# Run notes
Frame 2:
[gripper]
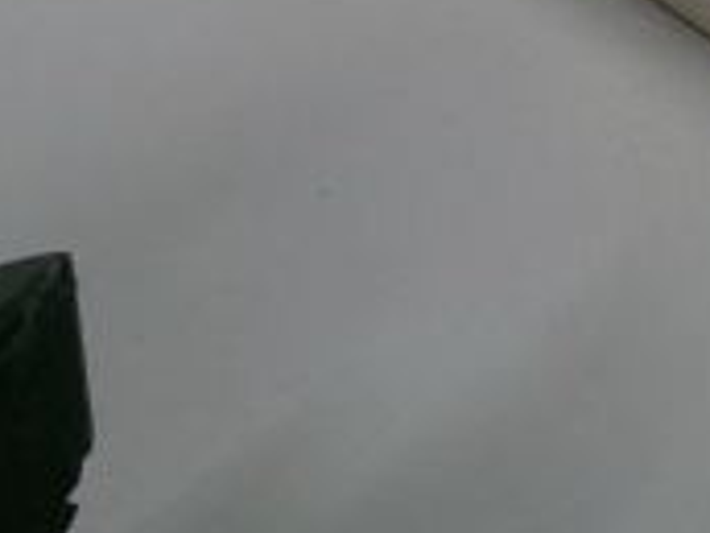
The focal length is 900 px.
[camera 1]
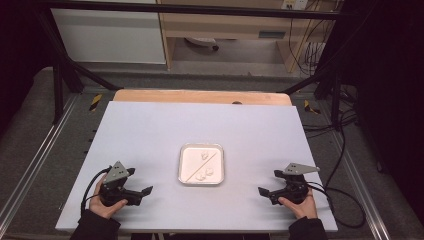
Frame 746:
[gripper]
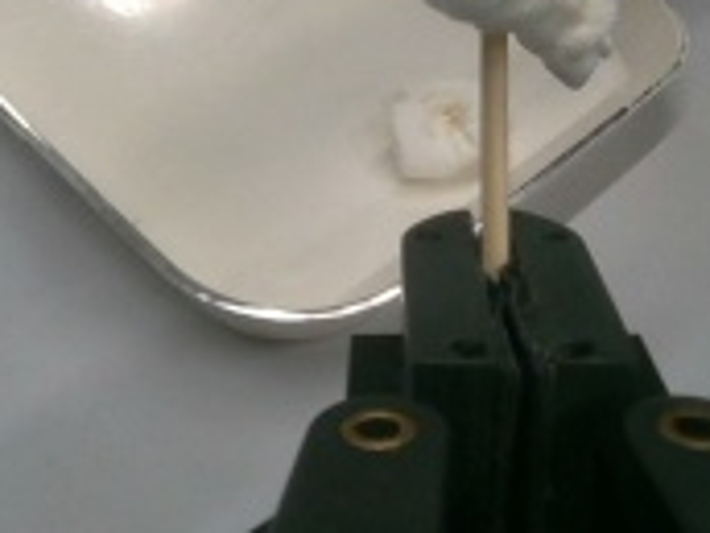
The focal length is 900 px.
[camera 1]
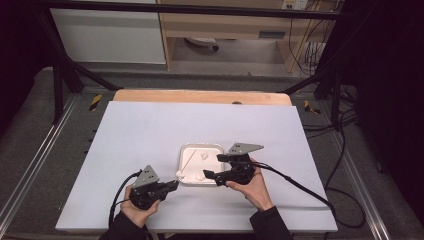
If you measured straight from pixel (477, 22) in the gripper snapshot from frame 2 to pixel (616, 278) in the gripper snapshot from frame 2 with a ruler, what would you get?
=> 6.6 cm
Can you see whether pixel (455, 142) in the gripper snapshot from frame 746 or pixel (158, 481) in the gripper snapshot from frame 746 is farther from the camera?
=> pixel (455, 142) in the gripper snapshot from frame 746
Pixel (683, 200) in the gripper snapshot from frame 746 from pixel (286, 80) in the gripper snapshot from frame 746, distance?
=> 9.7 cm
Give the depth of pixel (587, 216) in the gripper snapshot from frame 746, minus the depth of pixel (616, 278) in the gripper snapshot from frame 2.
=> 4.8 cm
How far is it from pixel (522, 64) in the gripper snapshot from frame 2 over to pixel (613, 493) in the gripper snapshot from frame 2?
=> 8.9 cm
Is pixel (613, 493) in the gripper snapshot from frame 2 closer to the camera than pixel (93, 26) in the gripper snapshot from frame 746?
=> yes
